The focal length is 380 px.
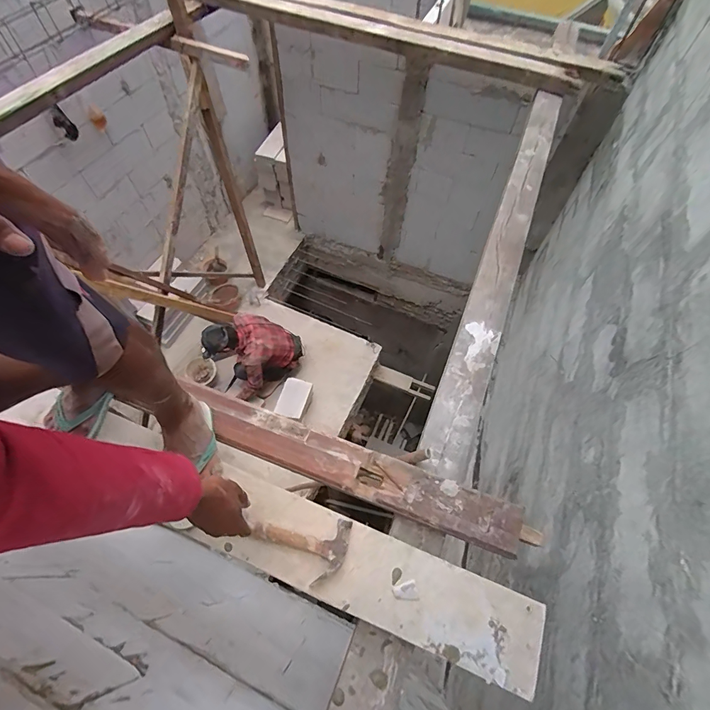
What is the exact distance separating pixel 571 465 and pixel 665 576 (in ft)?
1.62

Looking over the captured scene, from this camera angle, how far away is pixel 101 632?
0.66 metres

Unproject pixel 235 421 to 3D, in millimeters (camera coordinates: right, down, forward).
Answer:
(-277, 153, 876)

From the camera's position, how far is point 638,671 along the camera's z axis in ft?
2.12

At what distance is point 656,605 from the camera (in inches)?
25.95

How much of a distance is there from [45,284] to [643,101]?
2494 mm

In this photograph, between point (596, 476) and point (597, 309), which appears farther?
point (597, 309)

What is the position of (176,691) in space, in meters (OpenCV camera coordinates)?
(-0.284, 0.535, 0.605)

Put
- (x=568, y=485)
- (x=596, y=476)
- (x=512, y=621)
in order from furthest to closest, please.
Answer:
(x=568, y=485)
(x=596, y=476)
(x=512, y=621)

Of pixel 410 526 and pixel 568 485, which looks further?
pixel 568 485

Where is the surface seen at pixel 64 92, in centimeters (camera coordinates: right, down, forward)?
(-125.8, -113.5, 164.5)

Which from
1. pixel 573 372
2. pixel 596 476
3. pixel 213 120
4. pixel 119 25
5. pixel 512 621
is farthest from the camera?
pixel 213 120

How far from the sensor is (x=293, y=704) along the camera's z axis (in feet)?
2.58

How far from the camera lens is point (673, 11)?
1601mm

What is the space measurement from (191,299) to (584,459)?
8.096ft

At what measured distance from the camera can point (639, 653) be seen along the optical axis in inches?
25.84

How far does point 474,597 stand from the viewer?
0.73 meters

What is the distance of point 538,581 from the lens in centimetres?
111.6

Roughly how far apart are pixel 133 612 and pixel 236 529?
1.625 feet

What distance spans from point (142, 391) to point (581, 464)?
1.13 meters

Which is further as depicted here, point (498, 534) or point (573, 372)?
point (573, 372)

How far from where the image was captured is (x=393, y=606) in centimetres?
70.7

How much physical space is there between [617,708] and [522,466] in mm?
939
